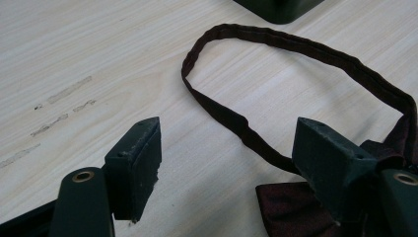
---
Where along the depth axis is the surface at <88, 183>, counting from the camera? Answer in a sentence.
It's roughly 2.5 inches from the lens.
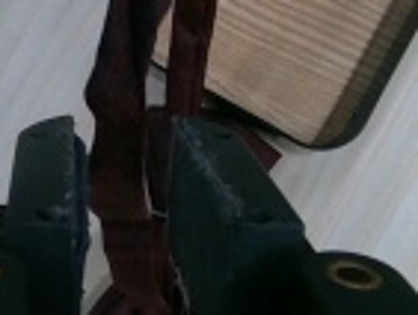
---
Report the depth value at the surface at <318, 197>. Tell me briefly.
Close to 11.5 inches.
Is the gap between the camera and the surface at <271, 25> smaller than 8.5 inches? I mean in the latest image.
no
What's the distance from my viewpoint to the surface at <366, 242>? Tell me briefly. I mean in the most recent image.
Approximately 11.6 inches.
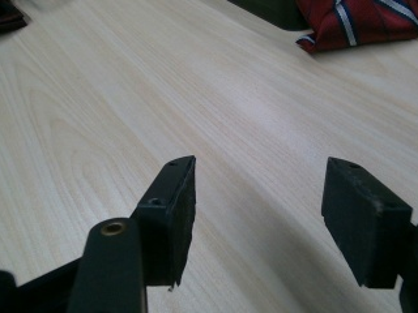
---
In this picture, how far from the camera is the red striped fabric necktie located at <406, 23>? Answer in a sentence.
That's 6.2 inches.
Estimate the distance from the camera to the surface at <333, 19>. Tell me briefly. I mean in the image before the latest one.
Around 11.5 inches.
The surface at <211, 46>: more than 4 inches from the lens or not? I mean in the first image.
yes
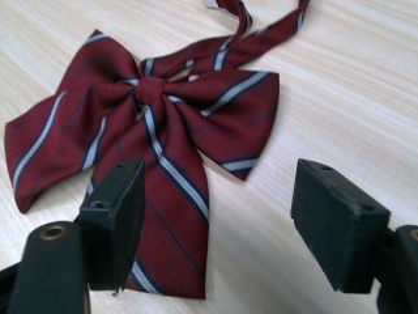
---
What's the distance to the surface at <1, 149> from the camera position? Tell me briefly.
6.3 inches, roughly.
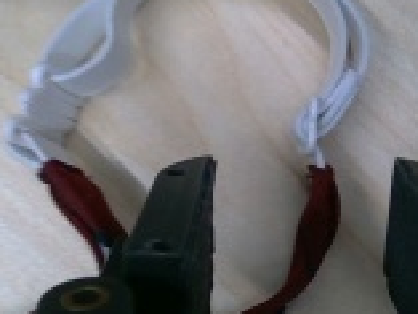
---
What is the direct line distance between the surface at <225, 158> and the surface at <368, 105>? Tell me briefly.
Roughly 1.3 inches.
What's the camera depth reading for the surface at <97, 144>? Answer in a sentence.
It's roughly 5.1 inches from the lens.
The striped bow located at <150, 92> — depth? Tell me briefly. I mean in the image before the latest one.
Somewhere near 5.8 inches.
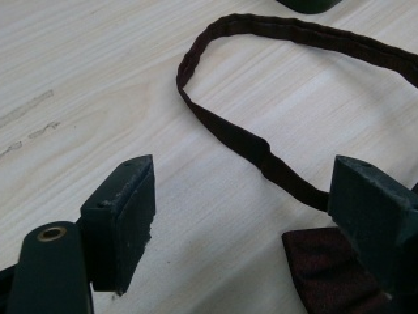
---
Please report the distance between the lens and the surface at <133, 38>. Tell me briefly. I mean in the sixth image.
Somewhere near 7.8 inches.
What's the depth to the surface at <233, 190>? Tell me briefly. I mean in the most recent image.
Somewhere near 5.5 inches.
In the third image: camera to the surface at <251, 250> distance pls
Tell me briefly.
5.4 inches.
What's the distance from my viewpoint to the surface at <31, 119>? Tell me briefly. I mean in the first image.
6.6 inches.
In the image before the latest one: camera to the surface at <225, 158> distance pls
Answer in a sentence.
It's 5.0 inches away.
